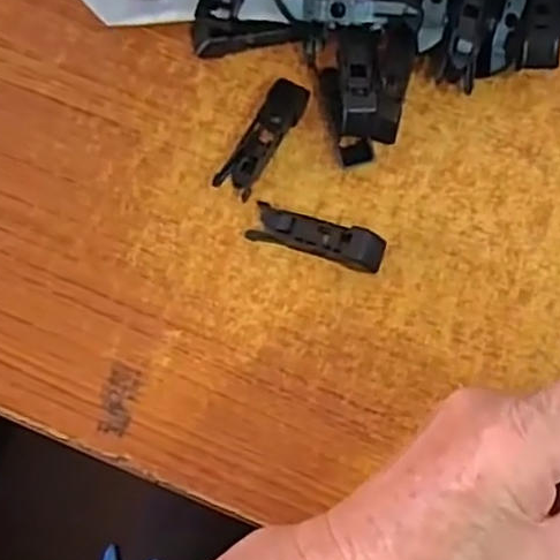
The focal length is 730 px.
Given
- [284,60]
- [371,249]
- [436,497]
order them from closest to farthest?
1. [436,497]
2. [371,249]
3. [284,60]

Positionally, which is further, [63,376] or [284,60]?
[284,60]

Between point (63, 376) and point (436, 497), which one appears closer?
point (436, 497)

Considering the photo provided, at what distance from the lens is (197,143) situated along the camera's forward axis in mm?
388

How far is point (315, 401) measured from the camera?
35.2cm

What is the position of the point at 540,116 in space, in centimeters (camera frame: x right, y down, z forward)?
(13.9, -8.7, 38.6)

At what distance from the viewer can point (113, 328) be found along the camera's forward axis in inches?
14.35

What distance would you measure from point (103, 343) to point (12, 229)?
77 mm

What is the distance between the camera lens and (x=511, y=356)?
0.351 meters

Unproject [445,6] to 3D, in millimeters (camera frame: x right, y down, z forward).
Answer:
(85, -140, 373)

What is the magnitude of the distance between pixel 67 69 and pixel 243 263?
146mm

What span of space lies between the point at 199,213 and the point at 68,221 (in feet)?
0.218

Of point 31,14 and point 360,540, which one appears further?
point 31,14

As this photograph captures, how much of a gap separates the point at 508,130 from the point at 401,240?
0.278ft

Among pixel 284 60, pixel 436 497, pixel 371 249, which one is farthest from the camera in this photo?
pixel 284 60

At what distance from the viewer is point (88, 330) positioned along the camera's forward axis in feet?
1.196

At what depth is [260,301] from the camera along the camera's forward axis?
36.7 cm

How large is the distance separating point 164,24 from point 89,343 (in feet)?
0.574

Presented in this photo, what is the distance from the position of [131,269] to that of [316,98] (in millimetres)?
131

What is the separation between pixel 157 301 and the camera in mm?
368

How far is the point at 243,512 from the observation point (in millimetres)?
342

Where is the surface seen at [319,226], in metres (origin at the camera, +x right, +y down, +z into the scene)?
(0.020, -0.027, 0.365)

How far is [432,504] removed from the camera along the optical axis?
0.227 m
